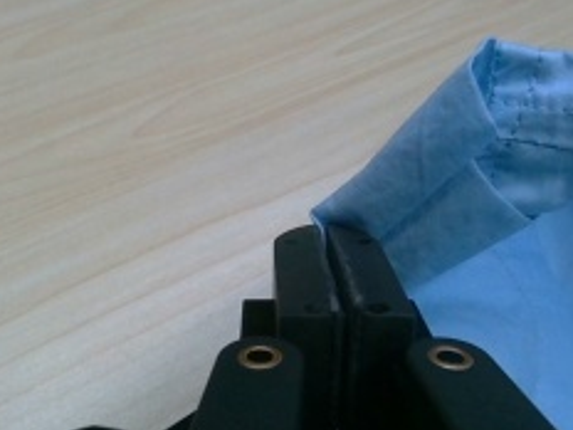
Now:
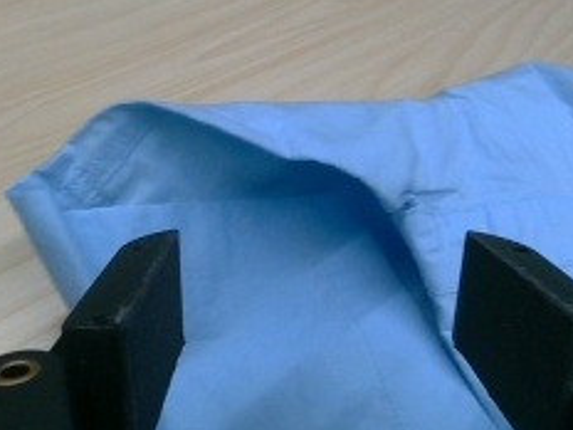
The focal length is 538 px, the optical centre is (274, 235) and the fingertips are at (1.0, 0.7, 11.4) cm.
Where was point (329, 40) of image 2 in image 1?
[463, 38]
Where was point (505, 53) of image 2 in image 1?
out of view
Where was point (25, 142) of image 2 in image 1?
[182, 126]
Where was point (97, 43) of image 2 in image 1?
[241, 37]
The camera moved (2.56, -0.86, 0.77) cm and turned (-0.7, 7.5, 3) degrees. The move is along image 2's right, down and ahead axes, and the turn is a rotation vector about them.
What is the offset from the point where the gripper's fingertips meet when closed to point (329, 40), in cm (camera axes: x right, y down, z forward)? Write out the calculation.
Same point in image 1: (463, 38)
Lens distortion: small
Without the rotation = (463, 38) rotated by (0.7, -7.5, -3) degrees = (377, 30)
Disparity in x = 377 - 329 = 48 px
Pixels from centre = 377 - 274 = 103 px
Depth = (focal length * move right - pixels from centre * move ahead) / disparity = (538 * 2.56 - 103 * 0.77) / 48 = (1377.28 - 79.31) / 48 = 1297.97 / 48 = 27.0 cm
Right of the camera = (x - centre x) * depth / focal length = (329 - 274) * 27.0 / 538 = 2.8 cm
Down from the camera = (y - centre y) * depth / focal length = (40 - 235) * 27.0 / 538 = -9.8 cm
Offset = (right, down, depth) - fingertips = (2.8, -9.8, 27.0) - (1.0, 0.7, 11.4) = (1.8, -10.5, 15.6) cm
Between the fingers? no
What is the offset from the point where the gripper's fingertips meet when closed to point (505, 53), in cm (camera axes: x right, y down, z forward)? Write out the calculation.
Same point in image 1: out of view, so can't triangulate
Estimated depth ~ 28.2 cm
Right of the camera = (x - centre x) * depth / focal length = (505 - 274) * 28.2 / 538 = 12.1 cm
Down from the camera = (y - centre y) * depth / focal length = (53 - 235) * 28.2 / 538 = -9.5 cm
Offset = (right, down, depth) - fingertips = (12.1, -9.5, 28.2) - (1.0, 0.7, 11.4) = (11.1, -10.2, 16.8) cm
Between the fingers? no
